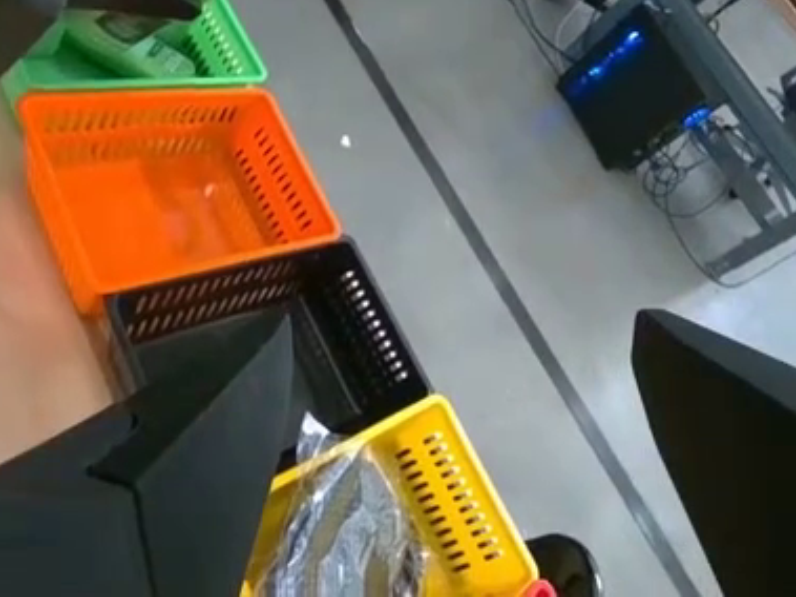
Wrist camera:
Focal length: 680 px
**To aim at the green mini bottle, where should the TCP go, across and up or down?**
left by 0.190 m and up by 0.009 m

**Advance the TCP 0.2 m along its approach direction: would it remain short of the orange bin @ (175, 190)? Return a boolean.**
true

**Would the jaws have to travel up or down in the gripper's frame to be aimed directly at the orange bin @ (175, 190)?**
down

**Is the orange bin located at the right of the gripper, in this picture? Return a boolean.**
false

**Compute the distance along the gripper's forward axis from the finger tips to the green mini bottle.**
0.343 m

